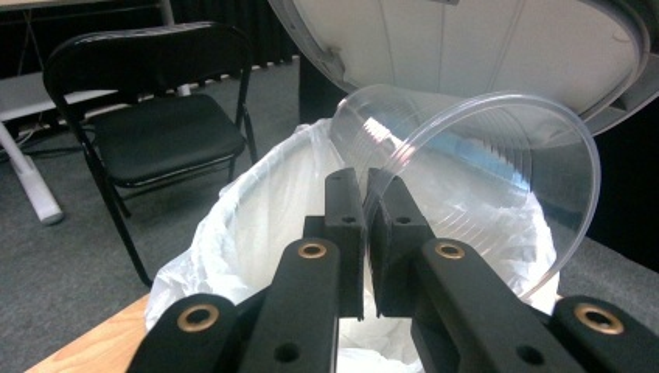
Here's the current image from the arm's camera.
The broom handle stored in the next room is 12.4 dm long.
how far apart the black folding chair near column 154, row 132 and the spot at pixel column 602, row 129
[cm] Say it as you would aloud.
One hundred four centimetres.
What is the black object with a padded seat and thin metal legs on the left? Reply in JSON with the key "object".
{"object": "folding chair"}
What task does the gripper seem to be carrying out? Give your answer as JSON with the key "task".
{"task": "putting a clear plastic cup into a lined trash bin"}
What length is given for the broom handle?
12.4 dm
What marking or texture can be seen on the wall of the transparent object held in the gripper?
It has a series of raised, ring-like ridges running around it.
